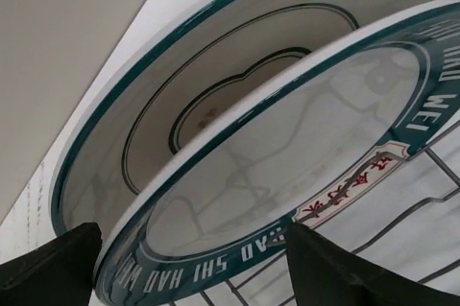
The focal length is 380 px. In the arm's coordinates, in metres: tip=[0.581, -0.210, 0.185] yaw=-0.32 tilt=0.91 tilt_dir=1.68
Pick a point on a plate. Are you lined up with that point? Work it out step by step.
Plate: at (169, 248)
Where the gripper would land if lowered vertically: (269, 202)
Offset right in the picture ≈ -0.035 m
Offset up in the picture ≈ -0.019 m
Picture right, in the arm's axes = (cos(yaw), sin(yaw)) = (cos(-0.32), sin(-0.32)) = (0.949, -0.315)
Picture up, in the arm's axes = (-sin(yaw), cos(yaw)) = (0.315, 0.949)
Move = offset right · picture right + offset up · picture up = -0.035 · (0.949, -0.315) + (-0.019) · (0.315, 0.949) = (-0.039, -0.007) m
Goal = tip + move = (0.581, -0.210) + (-0.039, -0.007) = (0.542, -0.217) m
Length of the move = √((-0.039)² + (-0.007)²) = 0.040 m
Lined up (within 0.02 m)? 0.040 ≥ 0.02, so no
